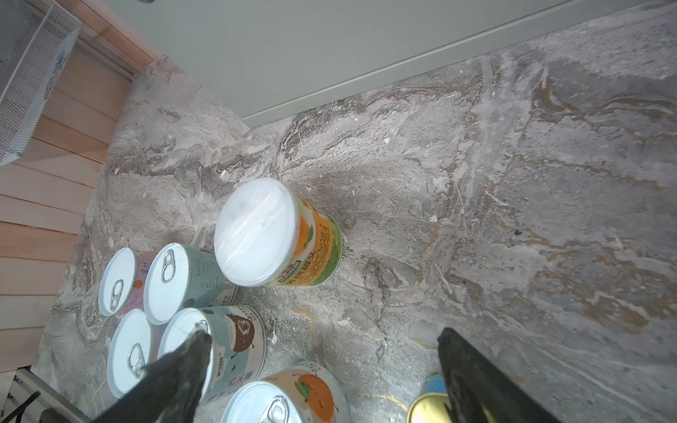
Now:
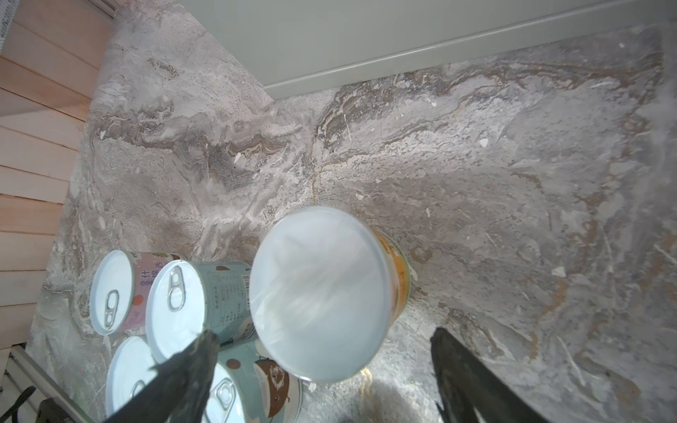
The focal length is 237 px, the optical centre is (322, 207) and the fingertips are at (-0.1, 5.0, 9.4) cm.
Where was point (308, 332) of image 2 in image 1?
[249, 252]
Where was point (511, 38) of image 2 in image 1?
[396, 72]
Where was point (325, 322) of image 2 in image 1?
[258, 243]
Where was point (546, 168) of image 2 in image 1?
[423, 152]
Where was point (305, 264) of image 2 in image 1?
[247, 213]
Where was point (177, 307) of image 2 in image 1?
[168, 279]
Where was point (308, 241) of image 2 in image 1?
[249, 199]
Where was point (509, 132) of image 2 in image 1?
[401, 132]
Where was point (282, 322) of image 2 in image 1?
[233, 251]
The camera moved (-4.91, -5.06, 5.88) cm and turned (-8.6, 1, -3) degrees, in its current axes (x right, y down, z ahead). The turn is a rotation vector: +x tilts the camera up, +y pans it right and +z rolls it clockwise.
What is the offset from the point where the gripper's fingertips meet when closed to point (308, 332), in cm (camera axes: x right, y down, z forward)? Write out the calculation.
Match in image 1: (249, 252)
Lens distortion: small
Corrected for the turn = (249, 252) rotated by (8.6, -1, 3) degrees = (244, 212)
Disparity in y = 212 - 332 = -120 px
Pixels from centre = 212 - 207 = 5 px
Depth = (focal length × move down - pixels from centre × move ahead) / disparity = (237 × (-5.06) - 5 × 5.88) / (-120) = (-1199.22 - 29.4) / (-120) = -1228.62 / (-120) = 10.2 cm
Right of the camera ≈ -0.6 cm
Down from the camera ≈ 5.1 cm
From the fingertips = (right, down, depth) - fingertips = (-0.6, 5.1, 10.2) - (-0.1, 5.0, 9.4) = (-0.5, 0.1, 0.8) cm
If I closed now, would that point be between the fingertips? maybe
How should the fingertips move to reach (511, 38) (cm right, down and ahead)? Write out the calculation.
Match in image 1: (396, 72)
Lens distortion: small
Corrected for the turn = (396, 72) rotated by (8.6, -1, 3) degrees = (408, 26)
Disparity in x = 408 - 511 = -103 px
Pixels from centre = 408 - 322 = 86 px
Depth = (focal length × move right - pixels from centre × move ahead) / disparity = (237 × (-4.91) - 86 × 5.88) / (-103) = (-1163.67 - 505.68) / (-103) = -1669.35 / (-103) = 16.2 cm
Right of the camera ≈ 13.1 cm
Down from the camera ≈ -10.9 cm
From the fingertips = (right, down, depth) - fingertips = (13.1, -10.9, 16.2) - (-0.1, 5.0, 9.4) = (13.2, -15.9, 6.8) cm
If I closed now, would that point be between the fingertips? no
